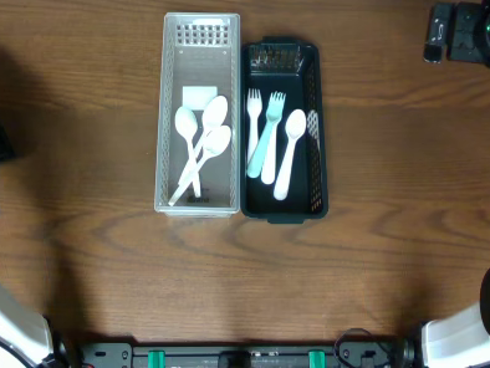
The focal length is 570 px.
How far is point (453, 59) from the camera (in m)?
0.637
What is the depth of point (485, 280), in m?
0.508
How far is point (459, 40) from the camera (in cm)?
63.5
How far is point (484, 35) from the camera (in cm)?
60.5
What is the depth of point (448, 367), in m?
0.635
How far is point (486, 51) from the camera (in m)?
0.615
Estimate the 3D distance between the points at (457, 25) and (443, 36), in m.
0.024
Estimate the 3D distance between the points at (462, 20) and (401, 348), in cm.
40.5
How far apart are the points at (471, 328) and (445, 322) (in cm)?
7.1
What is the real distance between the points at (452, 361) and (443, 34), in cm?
36.5
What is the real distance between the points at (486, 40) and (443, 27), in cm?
6.4
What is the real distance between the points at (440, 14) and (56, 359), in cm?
61.3
